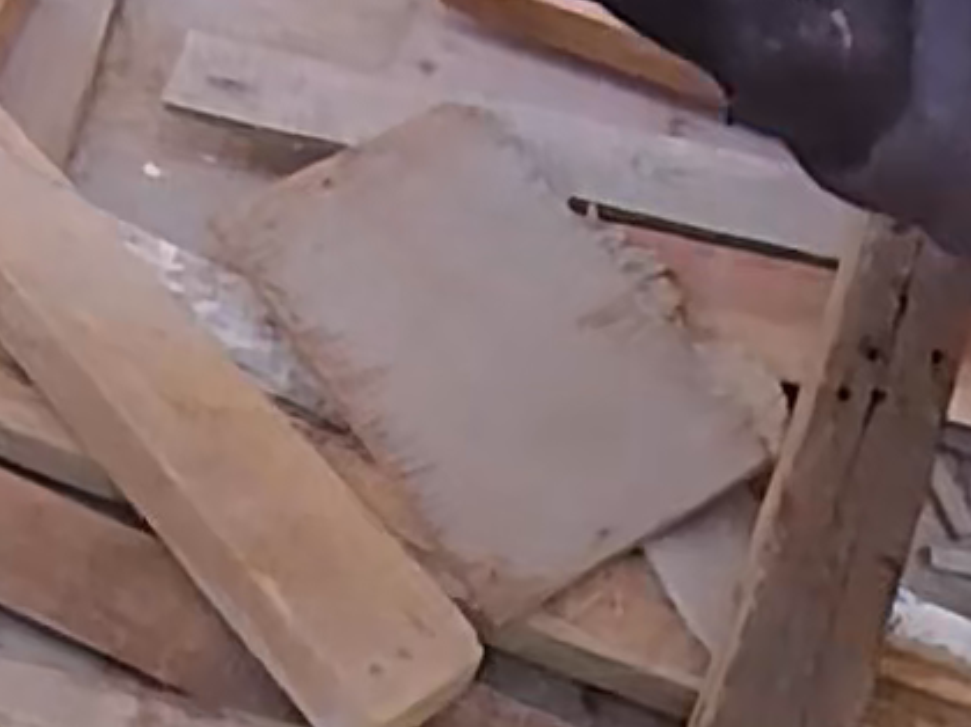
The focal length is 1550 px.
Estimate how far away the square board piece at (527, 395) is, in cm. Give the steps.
Opposite edges: (340, 150), (629, 551)
Physical span ≈ 23.8 cm
Span in pixels = √((629 - 340)² + (551 - 150)²) = 494 px
Depth = focal length × physical span / span in pixels = 1550 × 23.8 / 494 = 74.7 cm
